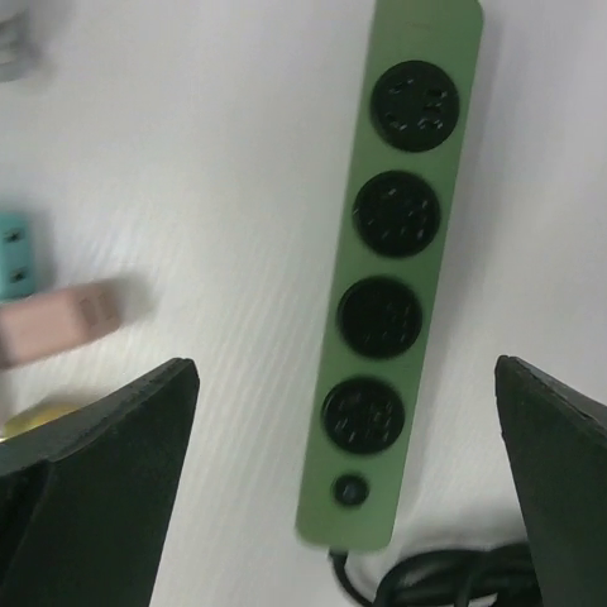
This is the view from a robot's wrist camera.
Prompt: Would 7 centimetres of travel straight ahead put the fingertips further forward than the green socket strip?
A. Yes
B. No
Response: B

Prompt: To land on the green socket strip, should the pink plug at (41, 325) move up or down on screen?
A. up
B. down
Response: A

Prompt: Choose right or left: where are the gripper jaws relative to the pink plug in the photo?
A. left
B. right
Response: B

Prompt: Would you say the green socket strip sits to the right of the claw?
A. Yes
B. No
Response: A

